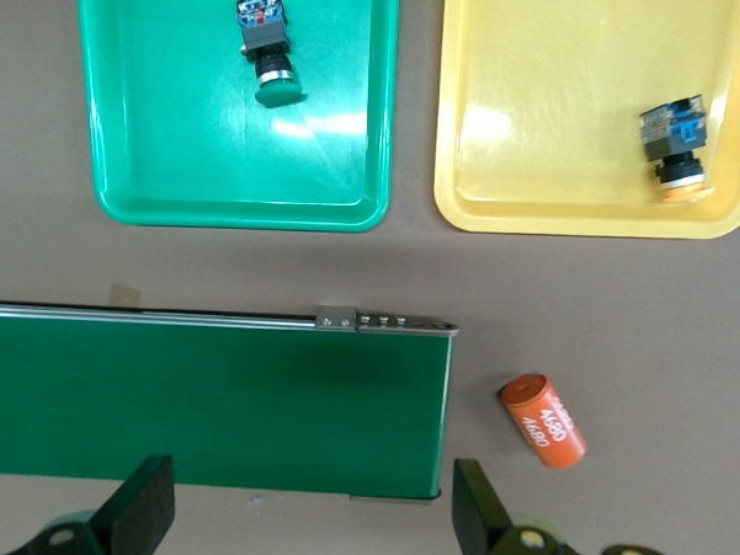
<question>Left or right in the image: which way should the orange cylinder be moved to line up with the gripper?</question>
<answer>left</answer>
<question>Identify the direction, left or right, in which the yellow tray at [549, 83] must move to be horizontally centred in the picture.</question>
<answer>left</answer>
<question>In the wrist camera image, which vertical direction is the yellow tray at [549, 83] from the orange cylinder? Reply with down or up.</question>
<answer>up</answer>
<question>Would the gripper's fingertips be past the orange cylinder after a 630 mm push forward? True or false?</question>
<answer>true</answer>
